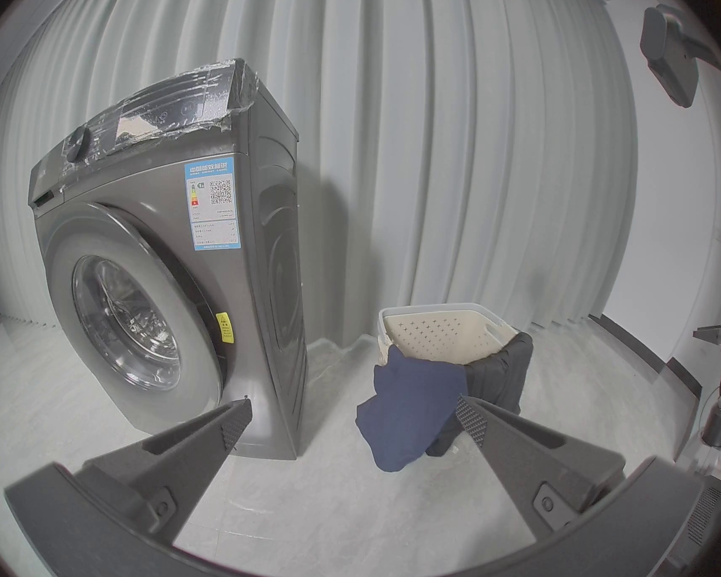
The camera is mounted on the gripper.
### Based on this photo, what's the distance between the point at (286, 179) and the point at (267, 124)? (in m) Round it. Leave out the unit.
0.16

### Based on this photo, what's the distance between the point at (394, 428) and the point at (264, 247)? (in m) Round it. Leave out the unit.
0.46

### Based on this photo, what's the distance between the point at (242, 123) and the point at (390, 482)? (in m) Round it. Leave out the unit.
0.80

